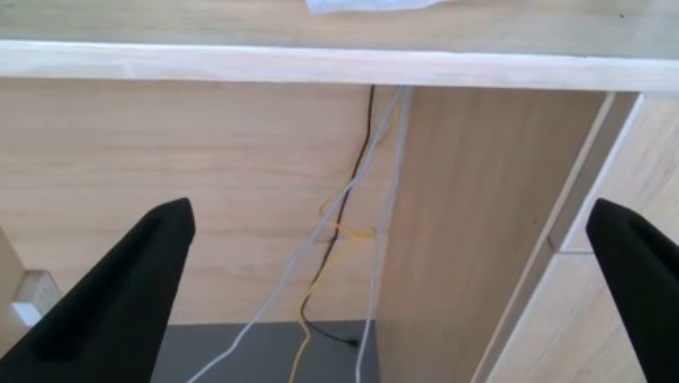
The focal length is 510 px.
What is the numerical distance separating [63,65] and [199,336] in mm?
1081

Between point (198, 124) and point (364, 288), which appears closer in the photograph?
point (198, 124)

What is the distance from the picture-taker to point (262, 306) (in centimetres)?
118.3

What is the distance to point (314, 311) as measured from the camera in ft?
3.912

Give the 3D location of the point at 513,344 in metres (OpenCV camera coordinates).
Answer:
(0.154, 0.136, 0.444)

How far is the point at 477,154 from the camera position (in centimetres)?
52.4

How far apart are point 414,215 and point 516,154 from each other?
0.375 metres

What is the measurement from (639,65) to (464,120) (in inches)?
13.70

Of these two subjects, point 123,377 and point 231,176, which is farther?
point 231,176

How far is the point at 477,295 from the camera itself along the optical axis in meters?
0.516

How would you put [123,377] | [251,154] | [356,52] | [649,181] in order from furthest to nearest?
[251,154] > [649,181] > [356,52] > [123,377]

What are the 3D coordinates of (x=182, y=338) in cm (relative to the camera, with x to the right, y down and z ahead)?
(-36.8, 34.4, 118.6)

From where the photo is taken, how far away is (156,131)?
2.846 ft

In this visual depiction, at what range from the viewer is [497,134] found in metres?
0.473

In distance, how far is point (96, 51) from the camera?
0.671 ft

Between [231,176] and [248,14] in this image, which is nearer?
[248,14]

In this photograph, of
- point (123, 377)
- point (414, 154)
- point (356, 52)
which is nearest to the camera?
point (123, 377)

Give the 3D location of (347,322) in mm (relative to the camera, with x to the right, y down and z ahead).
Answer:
(16, 317, 1217)

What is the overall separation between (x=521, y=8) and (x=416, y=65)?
0.093 m

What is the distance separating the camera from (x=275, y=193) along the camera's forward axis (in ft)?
3.134

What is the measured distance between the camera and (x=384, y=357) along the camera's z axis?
1061mm

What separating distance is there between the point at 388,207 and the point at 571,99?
0.638 metres

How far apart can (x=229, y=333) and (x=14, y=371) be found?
1.182 metres
